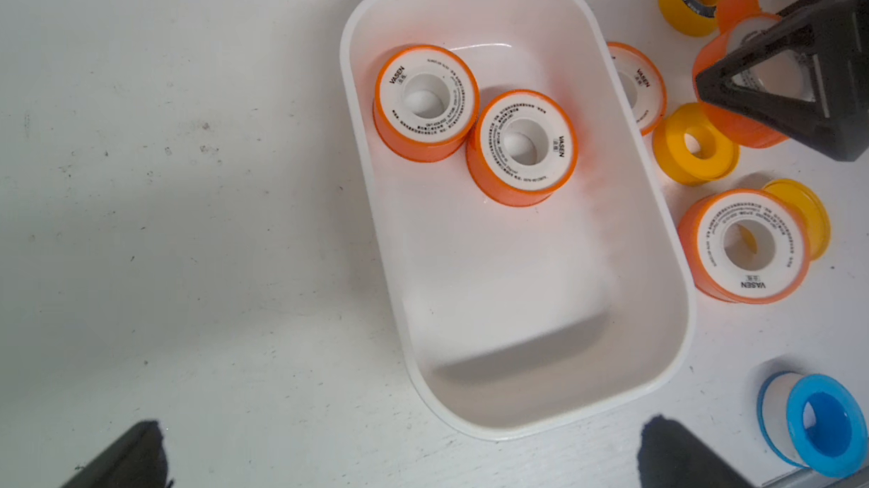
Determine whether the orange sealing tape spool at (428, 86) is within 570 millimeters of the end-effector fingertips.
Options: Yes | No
Yes
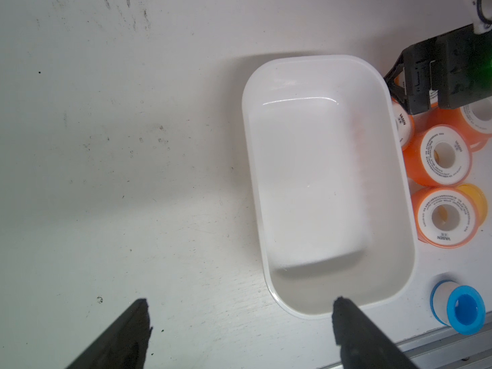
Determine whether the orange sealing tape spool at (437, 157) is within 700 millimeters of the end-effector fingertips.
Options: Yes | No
Yes
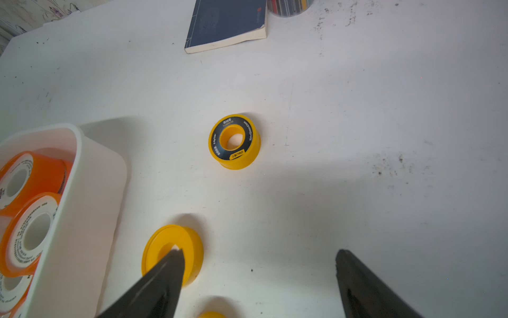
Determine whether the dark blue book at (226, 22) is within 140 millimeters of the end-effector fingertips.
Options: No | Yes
No
